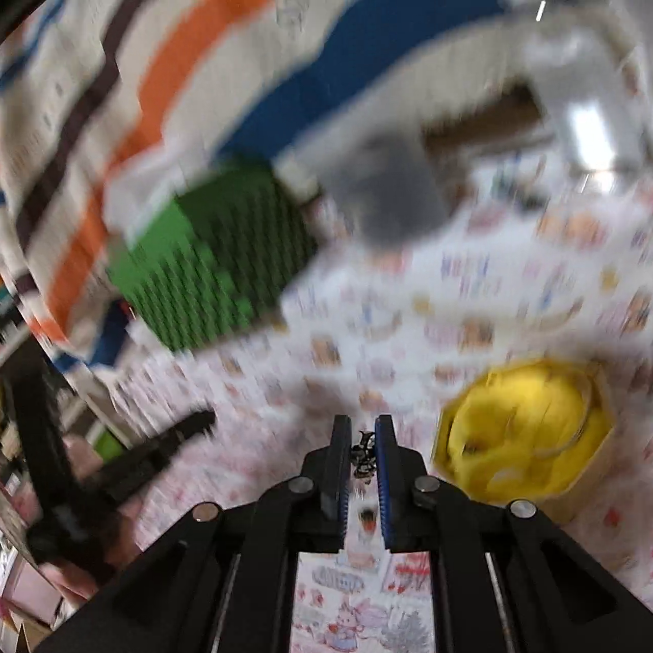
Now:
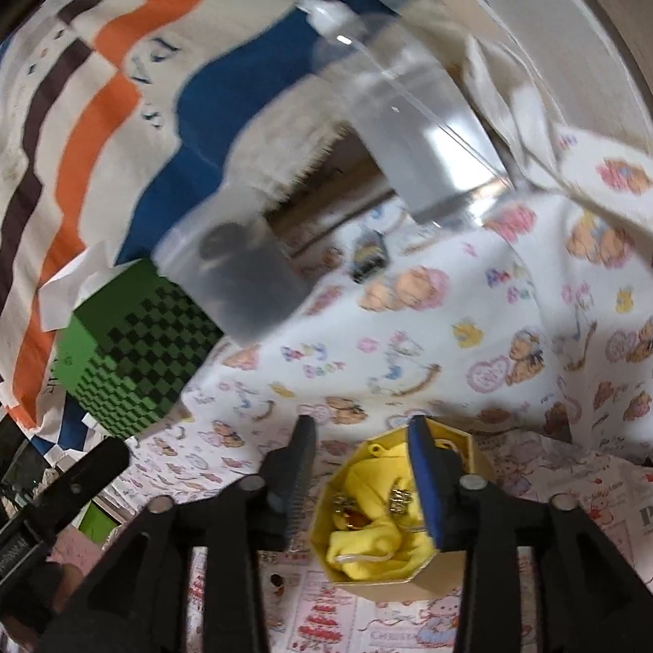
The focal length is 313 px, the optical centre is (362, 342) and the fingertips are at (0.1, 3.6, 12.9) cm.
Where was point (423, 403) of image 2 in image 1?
[553, 336]
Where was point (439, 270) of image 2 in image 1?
[606, 220]
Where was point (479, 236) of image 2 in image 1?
[632, 202]
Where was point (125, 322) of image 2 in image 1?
[229, 215]
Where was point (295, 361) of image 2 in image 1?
[452, 273]
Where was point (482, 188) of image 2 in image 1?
[623, 163]
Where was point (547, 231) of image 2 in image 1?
out of view
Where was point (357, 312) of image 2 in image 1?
[531, 238]
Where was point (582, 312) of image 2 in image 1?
out of view
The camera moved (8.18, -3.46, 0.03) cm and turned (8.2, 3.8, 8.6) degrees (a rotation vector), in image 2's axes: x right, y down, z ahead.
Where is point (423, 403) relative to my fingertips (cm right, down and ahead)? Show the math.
Match in image 1: (553, 336)
Lens distortion: too large to triangulate
Depth ≈ 20.2 cm
Right of the camera ≈ 4.1 cm
Down from the camera ≈ 4.0 cm
Offset = (right, down, depth) - fingertips = (4.1, 4.0, 20.2) - (0.1, 3.6, 12.9) = (4.0, 0.4, 7.3) cm
If I closed now, would that point be between the fingertips? no
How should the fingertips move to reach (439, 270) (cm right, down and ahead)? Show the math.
Match in image 1: (606, 220)
Lens distortion: too large to triangulate
Depth ≈ 14.9 cm
Right of the camera ≈ 3.8 cm
Down from the camera ≈ -3.6 cm
Offset = (right, down, depth) - fingertips = (3.8, -3.6, 14.9) - (0.1, 3.6, 12.9) = (3.7, -7.2, 2.0) cm
If I closed now, would that point be between the fingertips? no
